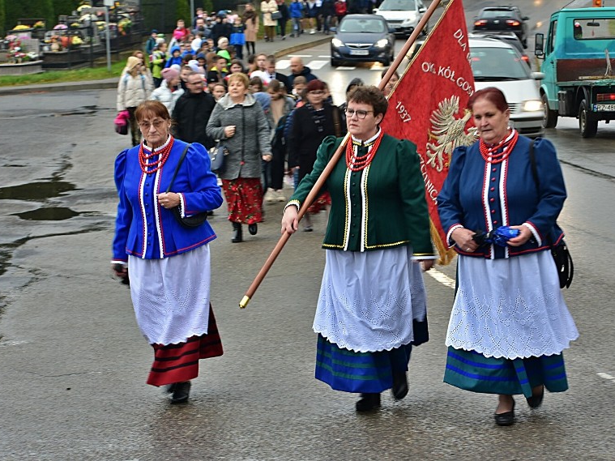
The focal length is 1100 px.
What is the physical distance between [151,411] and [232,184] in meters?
5.92

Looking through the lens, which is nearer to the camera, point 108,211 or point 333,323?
point 333,323

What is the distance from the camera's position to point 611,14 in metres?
21.8

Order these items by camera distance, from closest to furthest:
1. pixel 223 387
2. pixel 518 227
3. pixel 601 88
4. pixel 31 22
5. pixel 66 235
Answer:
pixel 518 227 < pixel 223 387 < pixel 66 235 < pixel 601 88 < pixel 31 22

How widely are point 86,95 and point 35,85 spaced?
2846mm

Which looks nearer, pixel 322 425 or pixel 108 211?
pixel 322 425

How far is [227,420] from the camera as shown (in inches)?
240

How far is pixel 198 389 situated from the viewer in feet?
22.1

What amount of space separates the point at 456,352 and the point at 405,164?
3.43 feet

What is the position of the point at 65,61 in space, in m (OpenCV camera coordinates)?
(-8.23, -5.75, 37.32)

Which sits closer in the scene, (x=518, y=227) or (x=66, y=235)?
(x=518, y=227)

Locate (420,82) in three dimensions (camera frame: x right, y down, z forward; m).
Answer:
(0.75, -0.98, 7.28)

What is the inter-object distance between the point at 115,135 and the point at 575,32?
9424 mm

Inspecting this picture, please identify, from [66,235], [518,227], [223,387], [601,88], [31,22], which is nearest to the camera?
[518,227]

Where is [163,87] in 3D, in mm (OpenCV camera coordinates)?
(-2062, -2039, 15729)

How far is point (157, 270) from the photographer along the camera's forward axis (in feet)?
20.8

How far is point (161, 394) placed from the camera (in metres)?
6.67

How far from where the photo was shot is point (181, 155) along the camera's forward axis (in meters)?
6.38

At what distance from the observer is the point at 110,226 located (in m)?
13.1

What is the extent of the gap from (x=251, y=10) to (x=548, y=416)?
3509cm

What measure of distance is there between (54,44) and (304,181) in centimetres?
3278

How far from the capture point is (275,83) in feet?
47.9

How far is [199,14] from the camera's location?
38181 mm
